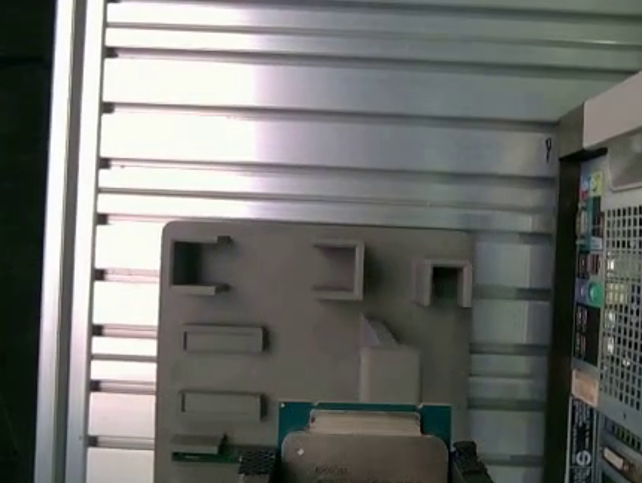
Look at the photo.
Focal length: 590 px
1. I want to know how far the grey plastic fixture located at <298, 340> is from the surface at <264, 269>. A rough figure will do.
6 centimetres
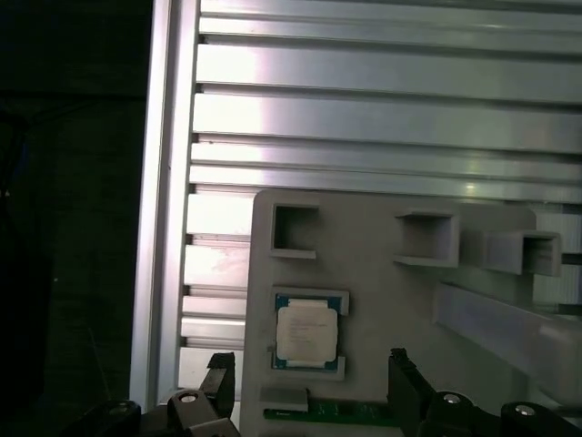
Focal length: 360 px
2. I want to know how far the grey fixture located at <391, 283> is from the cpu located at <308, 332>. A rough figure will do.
7 centimetres
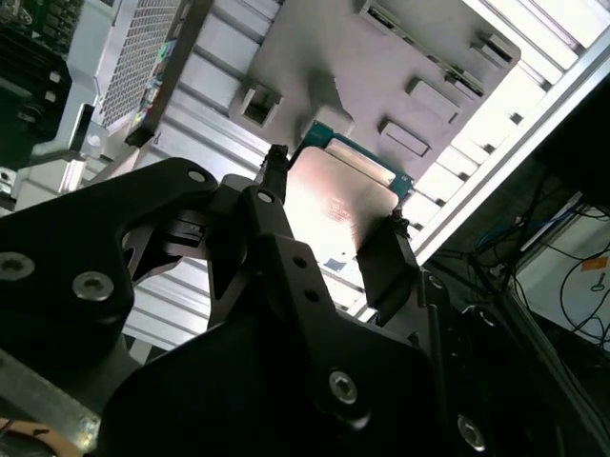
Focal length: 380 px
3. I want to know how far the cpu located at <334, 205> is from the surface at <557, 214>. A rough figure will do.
127 centimetres
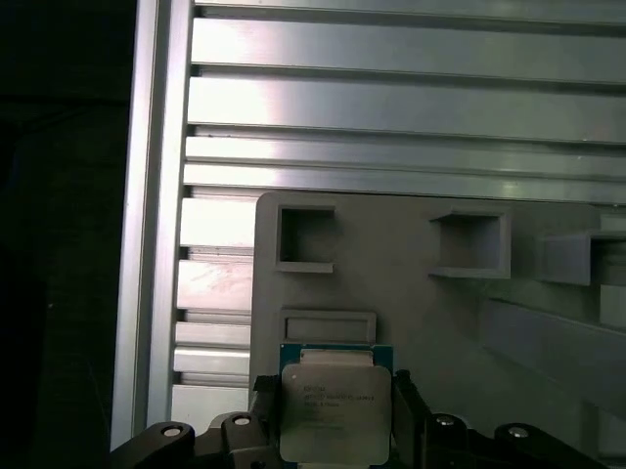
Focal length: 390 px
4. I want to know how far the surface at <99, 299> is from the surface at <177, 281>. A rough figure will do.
98 centimetres
